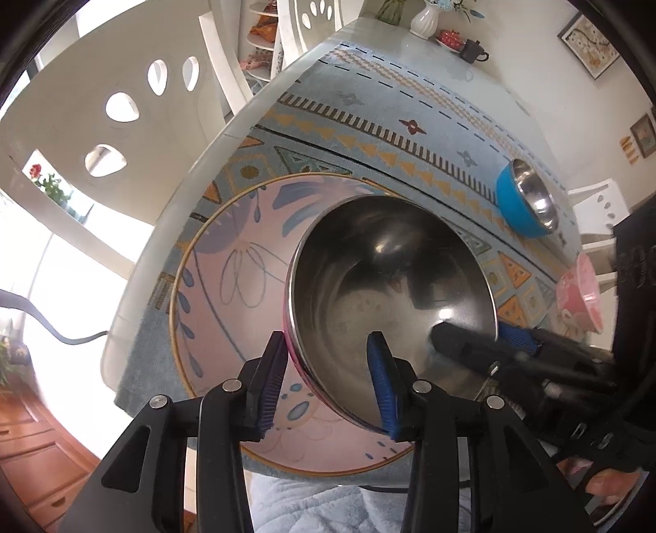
Tell me the distance from the viewpoint to the surface at column 333, row 448. Measure in inches. Leave out the unit.
Answer:
4.6
Tell me the distance from the viewpoint to the surface at column 421, row 174. Measure in inches. Leave out the unit.
Answer:
10.5
Tell me the distance from the viewpoint to the surface at column 515, row 259. Measure in inches. Leave out the unit.
Answer:
10.8
Tell me the distance from the viewpoint to the surface at column 189, row 366. Measure in inches. Leave out the unit.
Answer:
4.6
Tell me the distance from the viewpoint to the surface at column 217, row 340. Measure in inches. Leave out the unit.
Answer:
5.0
